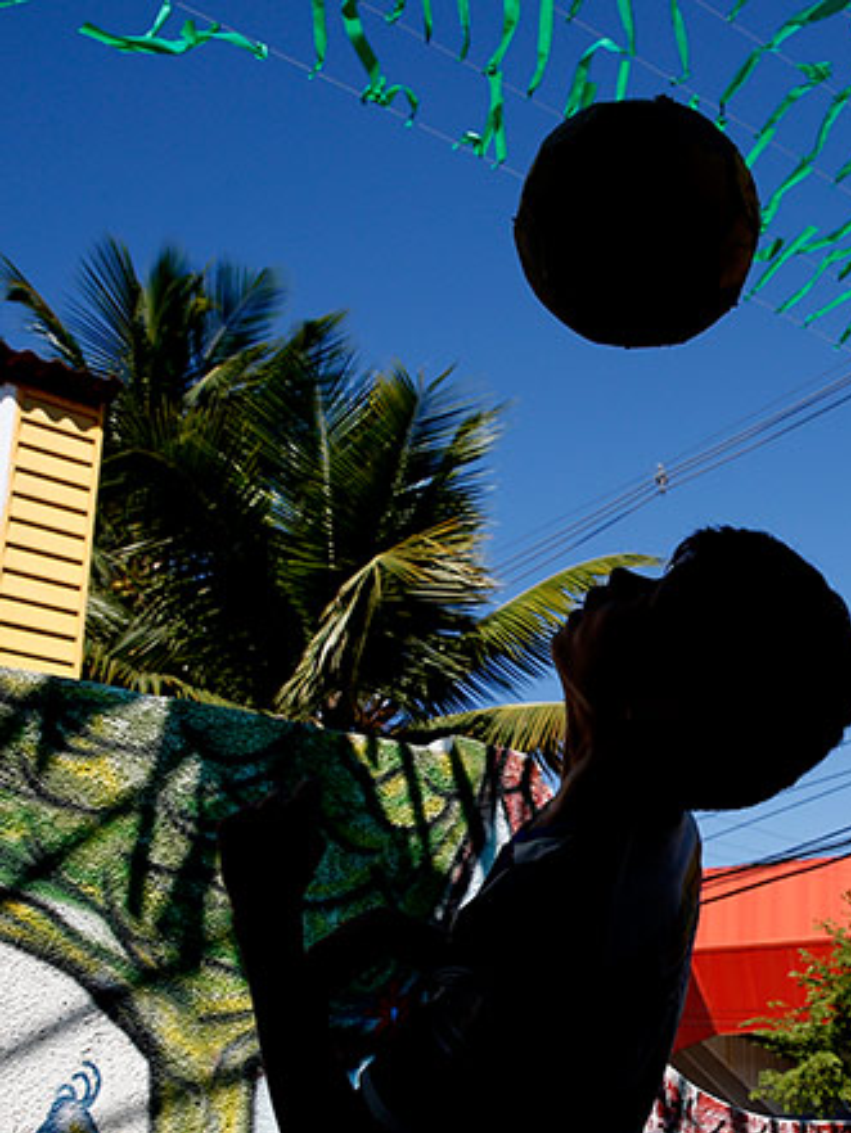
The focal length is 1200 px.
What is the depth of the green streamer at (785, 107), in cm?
356.1
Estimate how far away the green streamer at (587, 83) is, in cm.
334.4
